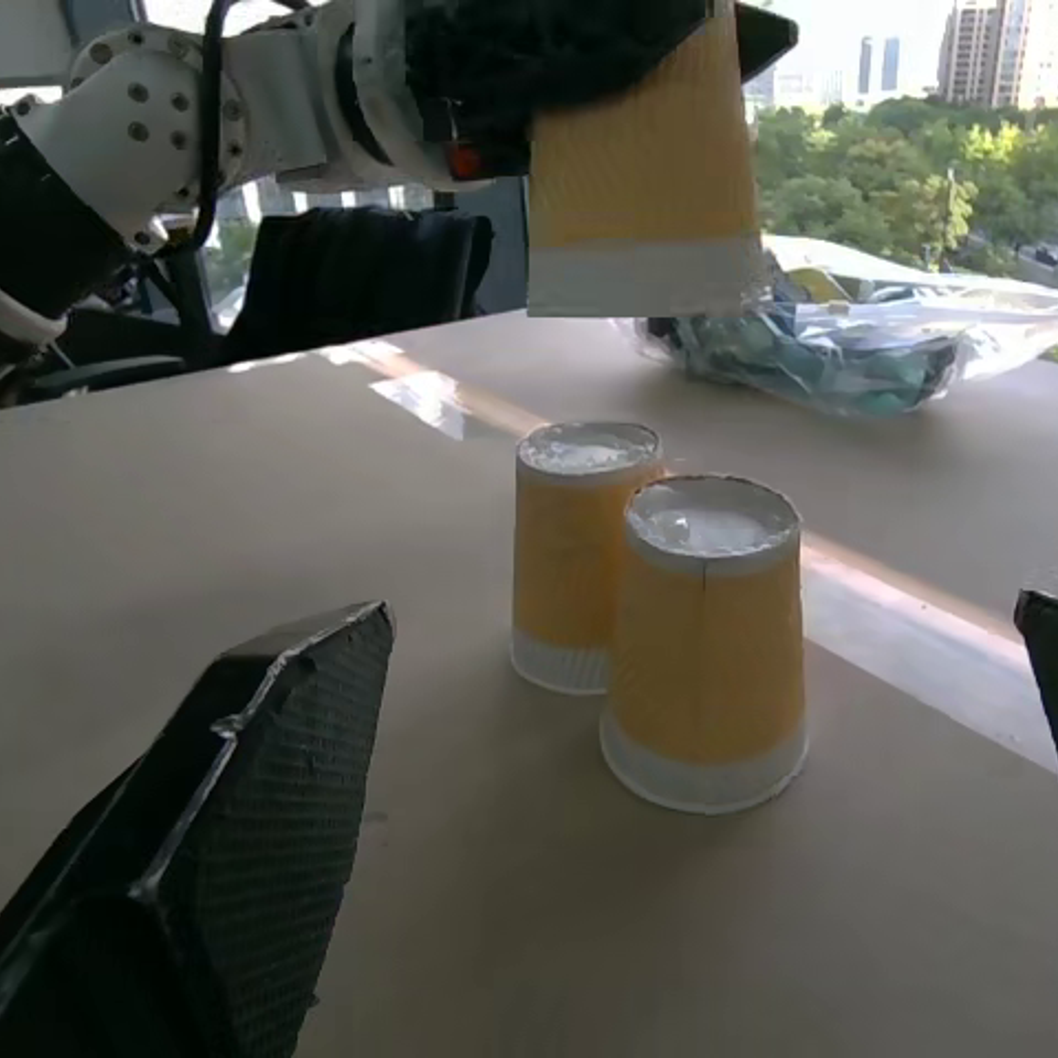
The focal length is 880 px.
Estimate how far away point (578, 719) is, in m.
0.311
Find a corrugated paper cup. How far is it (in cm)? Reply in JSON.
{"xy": [706, 715], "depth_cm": 25.9}
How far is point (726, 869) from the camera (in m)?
0.247
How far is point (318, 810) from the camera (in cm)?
7.9
